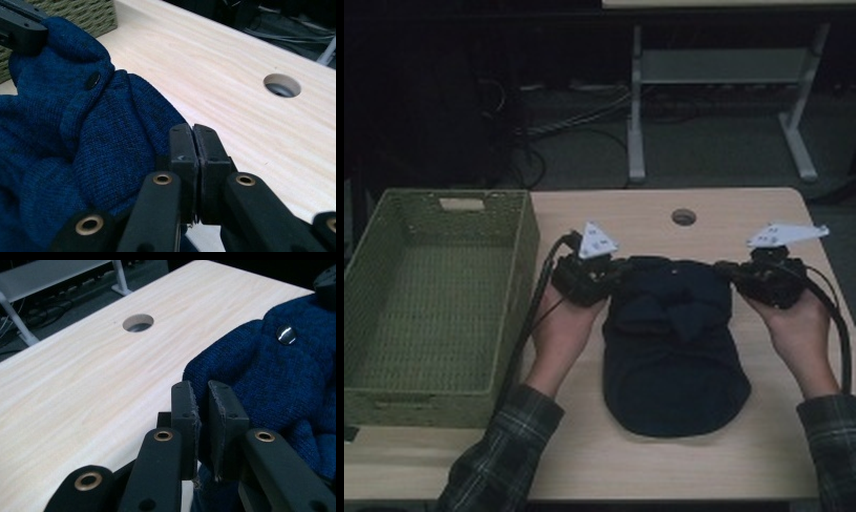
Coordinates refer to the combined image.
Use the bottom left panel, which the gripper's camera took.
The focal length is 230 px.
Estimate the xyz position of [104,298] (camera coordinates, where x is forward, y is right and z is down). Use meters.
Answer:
(1.760, -0.482, -0.668)

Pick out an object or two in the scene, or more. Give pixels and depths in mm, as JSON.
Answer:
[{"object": "small dark round button", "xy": [287, 334], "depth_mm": 109}, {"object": "blue knit", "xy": [319, 381], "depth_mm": 105}]

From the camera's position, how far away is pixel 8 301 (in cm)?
132.9

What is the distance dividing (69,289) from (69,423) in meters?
1.96

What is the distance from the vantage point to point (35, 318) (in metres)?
1.68

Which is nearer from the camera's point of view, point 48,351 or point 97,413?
point 97,413

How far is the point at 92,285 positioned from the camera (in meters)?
1.91

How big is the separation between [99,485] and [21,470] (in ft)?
0.71

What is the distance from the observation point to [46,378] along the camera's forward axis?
305mm

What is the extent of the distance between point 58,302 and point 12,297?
1.563ft

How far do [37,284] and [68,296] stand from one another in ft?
1.54

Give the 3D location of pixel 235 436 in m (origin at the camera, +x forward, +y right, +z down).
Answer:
(0.074, 0.022, 0.017)

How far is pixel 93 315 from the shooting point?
394mm

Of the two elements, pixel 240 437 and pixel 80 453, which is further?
pixel 80 453

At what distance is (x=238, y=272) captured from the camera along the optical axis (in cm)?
44.2

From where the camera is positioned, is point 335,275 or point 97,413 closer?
point 335,275

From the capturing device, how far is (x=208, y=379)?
0.328 feet

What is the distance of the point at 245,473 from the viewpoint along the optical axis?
0.07 metres
